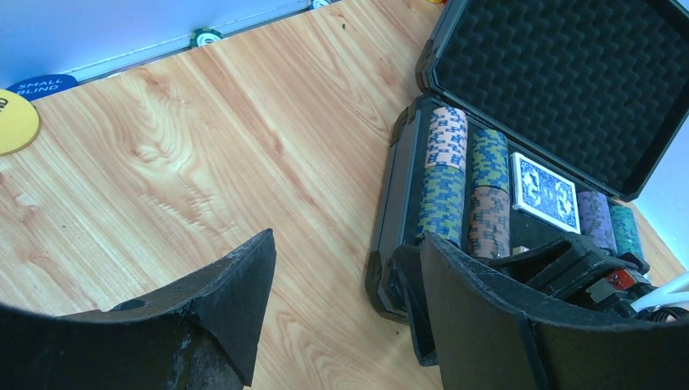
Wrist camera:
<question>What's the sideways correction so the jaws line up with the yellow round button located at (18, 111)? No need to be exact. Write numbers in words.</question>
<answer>Left by two hundred sixteen millimetres.</answer>
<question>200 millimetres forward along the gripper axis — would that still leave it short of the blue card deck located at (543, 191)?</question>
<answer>Nope.</answer>
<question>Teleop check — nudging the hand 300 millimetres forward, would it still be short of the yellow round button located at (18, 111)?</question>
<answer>Nope.</answer>
